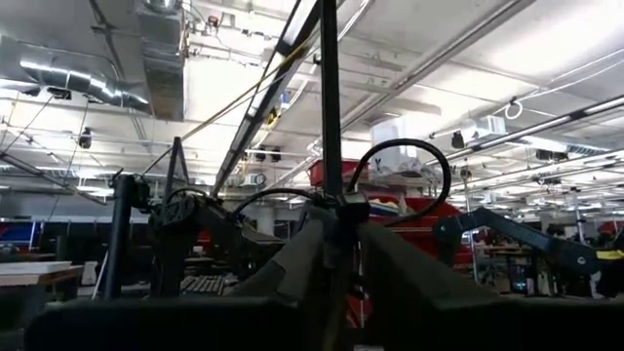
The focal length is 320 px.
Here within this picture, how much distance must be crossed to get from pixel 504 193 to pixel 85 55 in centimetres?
580.1

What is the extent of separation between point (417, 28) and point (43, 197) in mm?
5208

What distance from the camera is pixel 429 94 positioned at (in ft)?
12.204

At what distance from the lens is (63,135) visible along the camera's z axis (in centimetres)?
419.9

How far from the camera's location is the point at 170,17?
7.612 ft

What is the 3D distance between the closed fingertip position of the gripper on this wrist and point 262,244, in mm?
343

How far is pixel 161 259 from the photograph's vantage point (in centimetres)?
53.7

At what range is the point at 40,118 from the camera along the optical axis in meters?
3.889

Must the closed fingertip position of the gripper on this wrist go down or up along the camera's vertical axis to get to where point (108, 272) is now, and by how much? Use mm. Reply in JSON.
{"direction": "down", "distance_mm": 263}

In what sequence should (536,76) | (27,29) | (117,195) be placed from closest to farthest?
(117,195), (27,29), (536,76)

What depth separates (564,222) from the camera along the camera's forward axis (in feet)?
15.557

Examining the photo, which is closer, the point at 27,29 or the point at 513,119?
the point at 27,29

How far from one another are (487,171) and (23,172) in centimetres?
684.7

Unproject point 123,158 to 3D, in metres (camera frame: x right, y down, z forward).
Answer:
(-2.885, -0.302, 4.721)

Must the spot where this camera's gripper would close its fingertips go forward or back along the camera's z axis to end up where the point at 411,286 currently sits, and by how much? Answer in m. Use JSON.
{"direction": "back", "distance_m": 0.047}

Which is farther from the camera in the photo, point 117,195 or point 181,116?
point 181,116

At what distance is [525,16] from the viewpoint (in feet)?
8.545

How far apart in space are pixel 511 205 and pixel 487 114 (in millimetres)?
1886

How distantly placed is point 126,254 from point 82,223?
430.6 centimetres

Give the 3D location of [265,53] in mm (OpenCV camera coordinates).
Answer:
(-462, -1178, 2959)

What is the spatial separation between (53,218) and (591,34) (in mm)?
6521

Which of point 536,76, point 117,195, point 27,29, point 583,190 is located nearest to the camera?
point 117,195

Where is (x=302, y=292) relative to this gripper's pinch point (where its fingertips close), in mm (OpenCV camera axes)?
(-12, 2, -50)

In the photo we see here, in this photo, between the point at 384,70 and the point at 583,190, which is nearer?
the point at 384,70

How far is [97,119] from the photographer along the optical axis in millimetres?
3954

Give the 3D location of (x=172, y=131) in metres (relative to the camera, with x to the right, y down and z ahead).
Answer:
(-1.937, -0.643, 4.266)

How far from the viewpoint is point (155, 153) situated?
4.736m
